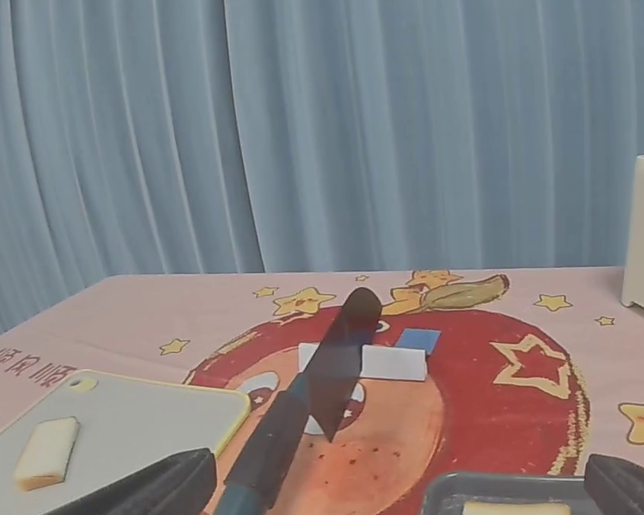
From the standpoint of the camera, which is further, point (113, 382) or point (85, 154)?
point (85, 154)

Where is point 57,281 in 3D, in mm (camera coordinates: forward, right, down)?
(1855, -1339, 115)

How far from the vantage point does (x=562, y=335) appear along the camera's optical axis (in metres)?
0.32

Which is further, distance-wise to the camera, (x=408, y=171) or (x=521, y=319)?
(x=408, y=171)

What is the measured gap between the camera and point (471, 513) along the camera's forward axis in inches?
6.83

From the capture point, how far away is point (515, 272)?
47.8 cm

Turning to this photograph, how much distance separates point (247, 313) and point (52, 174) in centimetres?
160.9

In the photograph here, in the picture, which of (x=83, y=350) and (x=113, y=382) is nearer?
(x=113, y=382)

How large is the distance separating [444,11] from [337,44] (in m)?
0.29

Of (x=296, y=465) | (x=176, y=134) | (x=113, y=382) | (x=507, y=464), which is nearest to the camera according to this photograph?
(x=507, y=464)

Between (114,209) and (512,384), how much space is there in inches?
61.29

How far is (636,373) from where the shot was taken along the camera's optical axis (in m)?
0.24

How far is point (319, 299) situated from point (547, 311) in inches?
11.11

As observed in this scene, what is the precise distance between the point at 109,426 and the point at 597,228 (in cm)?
103.2

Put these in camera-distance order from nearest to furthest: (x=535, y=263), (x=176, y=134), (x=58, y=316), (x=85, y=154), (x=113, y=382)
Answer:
(x=113, y=382) < (x=58, y=316) < (x=535, y=263) < (x=176, y=134) < (x=85, y=154)

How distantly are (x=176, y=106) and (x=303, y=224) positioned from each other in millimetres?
555

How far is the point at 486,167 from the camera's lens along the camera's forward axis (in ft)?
2.93

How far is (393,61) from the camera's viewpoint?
90.0 centimetres

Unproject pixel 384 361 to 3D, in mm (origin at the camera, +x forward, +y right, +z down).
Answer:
(324, 51, 88)

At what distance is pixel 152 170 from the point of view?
1.35 meters

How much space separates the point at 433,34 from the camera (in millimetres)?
844

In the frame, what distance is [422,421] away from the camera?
267mm

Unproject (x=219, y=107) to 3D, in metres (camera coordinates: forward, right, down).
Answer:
(1.126, -0.308, -0.434)
